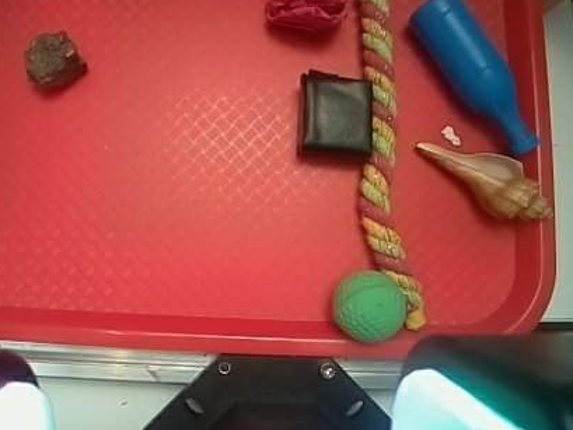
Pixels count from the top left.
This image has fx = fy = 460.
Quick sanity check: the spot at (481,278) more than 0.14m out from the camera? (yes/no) Yes
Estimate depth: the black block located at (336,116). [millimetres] Approx. 285mm
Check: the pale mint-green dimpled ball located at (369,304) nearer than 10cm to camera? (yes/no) No
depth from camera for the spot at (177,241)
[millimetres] Approx. 286mm
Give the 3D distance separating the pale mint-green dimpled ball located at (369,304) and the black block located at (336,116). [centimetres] Approx. 11.2cm
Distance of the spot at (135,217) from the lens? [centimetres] Approx. 28.3cm
